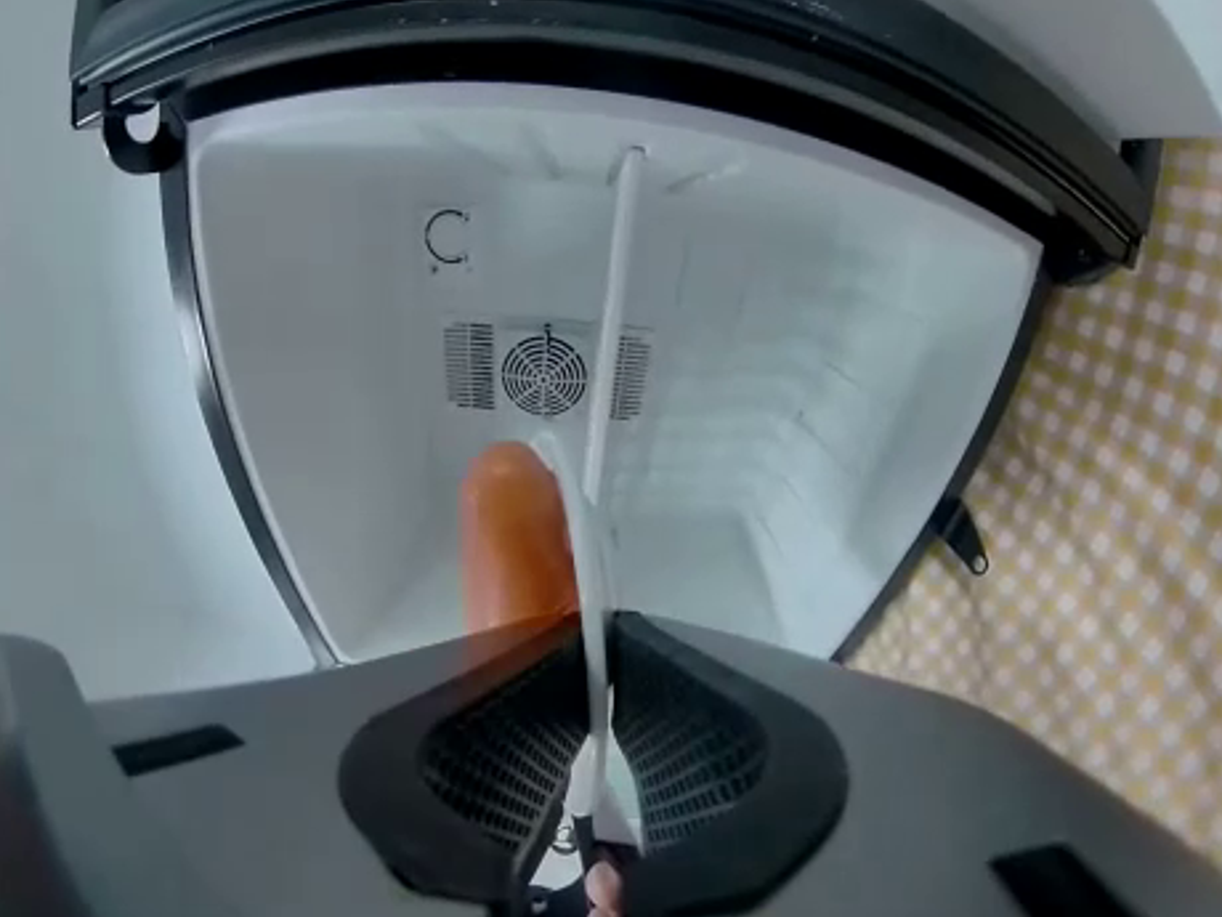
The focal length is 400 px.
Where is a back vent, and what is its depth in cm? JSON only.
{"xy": [466, 338], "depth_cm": 32.9}
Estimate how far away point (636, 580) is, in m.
0.36
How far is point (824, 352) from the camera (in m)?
0.30
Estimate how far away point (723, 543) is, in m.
0.40
